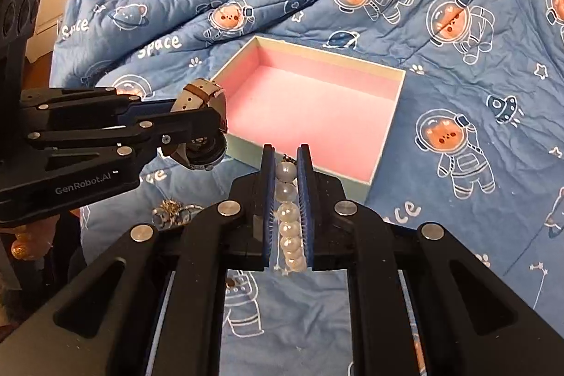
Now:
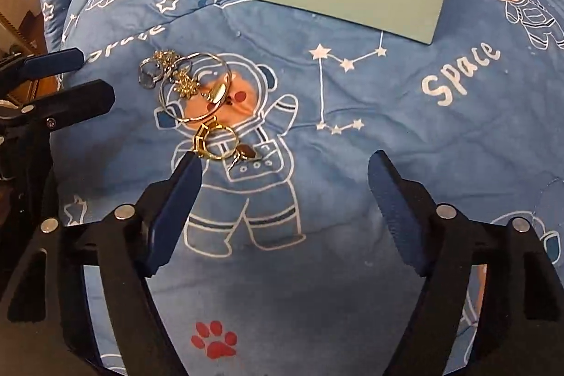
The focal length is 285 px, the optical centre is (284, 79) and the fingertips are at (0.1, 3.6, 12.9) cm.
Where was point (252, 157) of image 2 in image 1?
[233, 285]
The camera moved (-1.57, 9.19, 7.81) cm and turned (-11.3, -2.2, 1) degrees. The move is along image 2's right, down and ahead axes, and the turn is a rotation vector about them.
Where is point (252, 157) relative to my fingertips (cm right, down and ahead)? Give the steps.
Match in image 1: (233, 285)
Lens distortion: too large to triangulate
Estimated depth ≈ 14.3 cm
Right of the camera ≈ -1.7 cm
Down from the camera ≈ 4.1 cm
From the fingertips = (right, down, depth) - fingertips = (-1.7, 4.1, 14.3) - (0.1, 3.6, 12.9) = (-1.8, 0.5, 1.4) cm
Between the fingers? maybe
